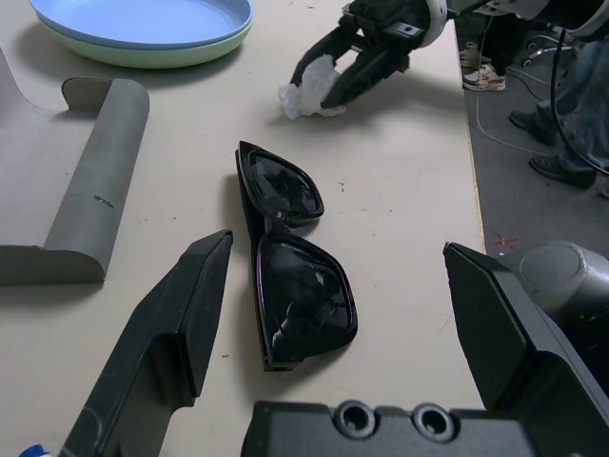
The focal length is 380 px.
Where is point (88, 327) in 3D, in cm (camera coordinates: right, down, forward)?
(-10.1, 4.5, 17.4)

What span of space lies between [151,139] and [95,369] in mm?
167

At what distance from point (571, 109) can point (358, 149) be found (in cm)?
180.6

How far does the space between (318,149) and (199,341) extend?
22.1 cm

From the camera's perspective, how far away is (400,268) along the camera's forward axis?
22.4 centimetres

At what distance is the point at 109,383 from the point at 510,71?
112.22 inches

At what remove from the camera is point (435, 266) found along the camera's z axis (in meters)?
0.229

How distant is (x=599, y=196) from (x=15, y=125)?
1989mm

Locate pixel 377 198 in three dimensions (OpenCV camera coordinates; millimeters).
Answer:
(51, -23, 262)

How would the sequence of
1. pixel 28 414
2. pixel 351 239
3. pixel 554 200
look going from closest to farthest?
1. pixel 28 414
2. pixel 351 239
3. pixel 554 200

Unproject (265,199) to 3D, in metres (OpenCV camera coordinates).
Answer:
(-0.022, -0.018, 0.214)

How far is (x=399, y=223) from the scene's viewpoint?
249 mm

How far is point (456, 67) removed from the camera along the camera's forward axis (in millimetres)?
428

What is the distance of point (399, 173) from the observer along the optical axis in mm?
283

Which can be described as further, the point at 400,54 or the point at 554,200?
the point at 554,200

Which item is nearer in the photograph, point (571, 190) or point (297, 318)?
point (297, 318)

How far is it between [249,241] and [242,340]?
0.202 feet

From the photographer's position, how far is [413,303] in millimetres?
209

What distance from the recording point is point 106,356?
167 mm

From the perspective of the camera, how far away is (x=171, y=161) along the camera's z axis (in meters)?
0.257

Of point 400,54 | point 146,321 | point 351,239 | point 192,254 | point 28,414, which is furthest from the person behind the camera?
point 400,54

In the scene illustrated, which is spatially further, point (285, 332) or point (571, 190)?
point (571, 190)

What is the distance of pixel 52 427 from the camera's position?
0.147 m
